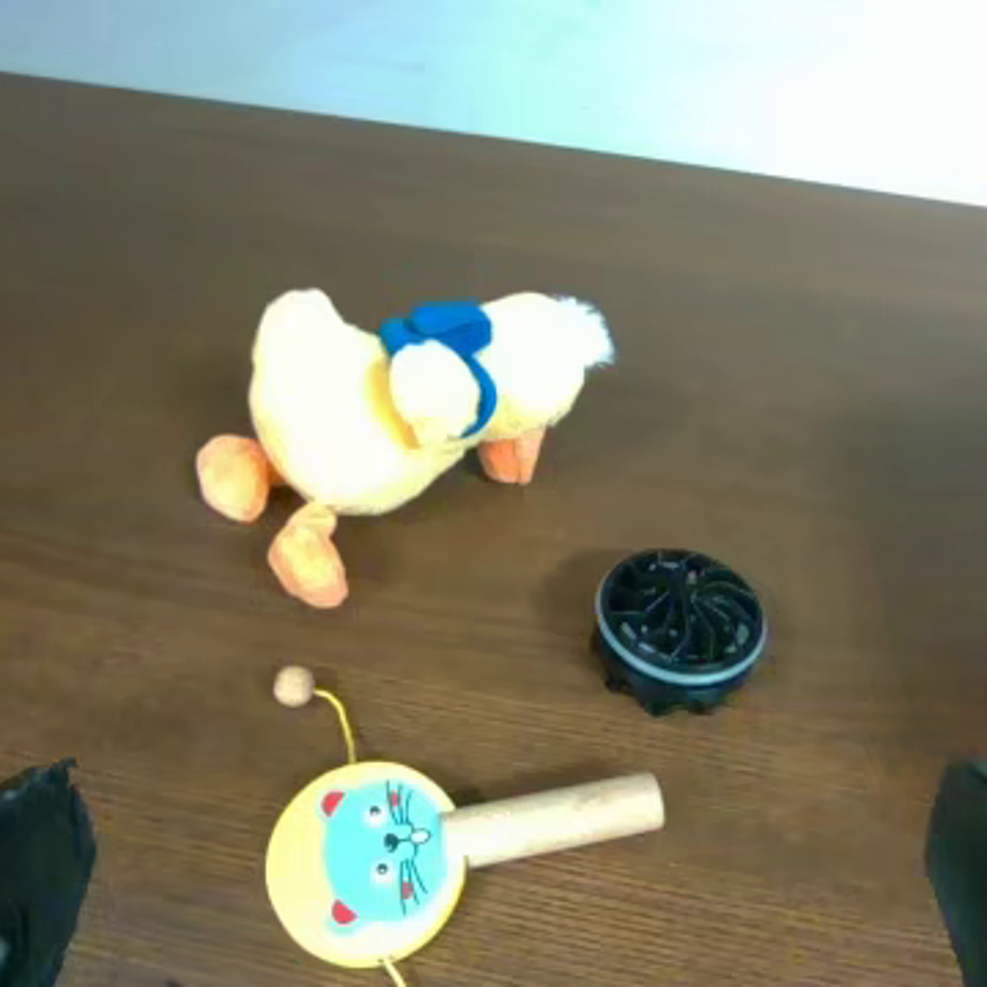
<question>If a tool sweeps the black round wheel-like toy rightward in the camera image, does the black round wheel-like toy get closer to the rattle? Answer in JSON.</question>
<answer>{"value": "no"}</answer>
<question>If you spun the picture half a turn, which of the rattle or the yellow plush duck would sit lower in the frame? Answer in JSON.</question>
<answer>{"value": "the yellow plush duck"}</answer>
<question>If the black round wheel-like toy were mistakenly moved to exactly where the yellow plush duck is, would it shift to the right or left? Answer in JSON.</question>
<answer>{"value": "left"}</answer>
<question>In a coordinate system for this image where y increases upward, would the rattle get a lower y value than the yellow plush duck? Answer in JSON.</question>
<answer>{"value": "yes"}</answer>
